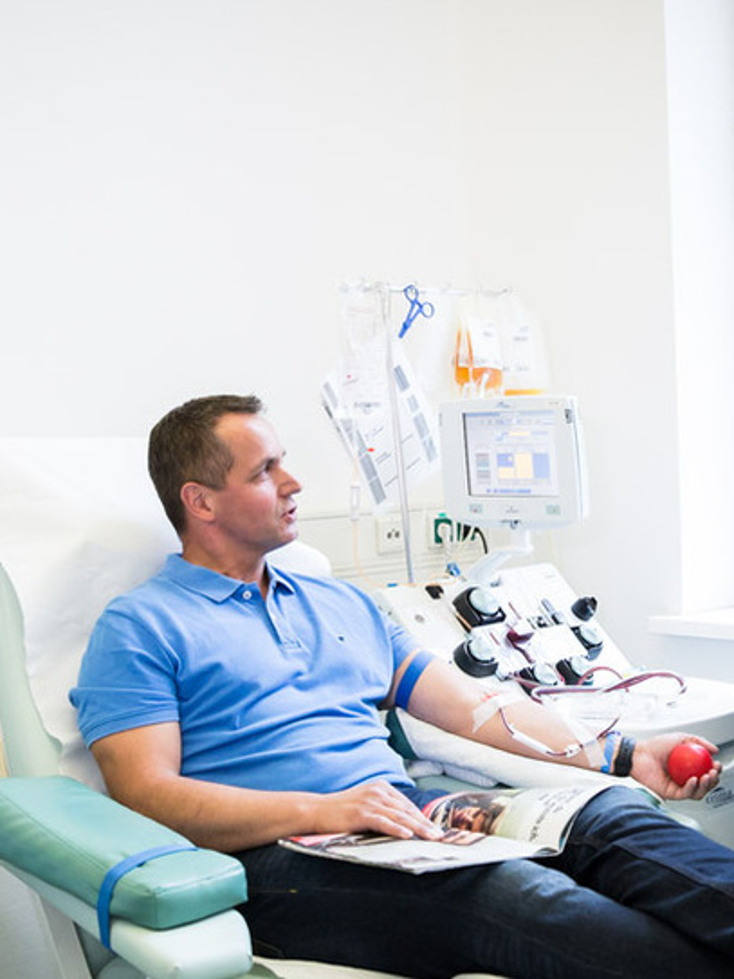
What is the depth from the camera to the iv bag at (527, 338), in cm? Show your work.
Edge pixels: (515, 294), (519, 394)
True size across the line of sight ≈ 22.6 cm
Size in the image = sqrt((519 - 515)^2 + (394 - 294)^2) = 100 px
Focal length ≈ 1270 px
Depth = focal length * true size / size in the image = 1270 * 22.6 / 100 = 287.0 cm
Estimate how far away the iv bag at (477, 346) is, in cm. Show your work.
Edge pixels: (477, 297), (477, 397)
True size across the line of sight ≈ 21.6 cm
Size in the image = 397 - 297 = 100 px
Depth = focal length * true size / size in the image = 1270 * 21.6 / 100 = 274.3 cm
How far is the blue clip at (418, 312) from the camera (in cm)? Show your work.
Edge pixels: (410, 283), (404, 338)
True size across the line of sight ≈ 11.5 cm
Size in the image = sqrt((410 - 404)^2 + (338 - 283)^2) = 55 px
Depth = focal length * true size / size in the image = 1270 * 11.5 / 55 = 265.5 cm
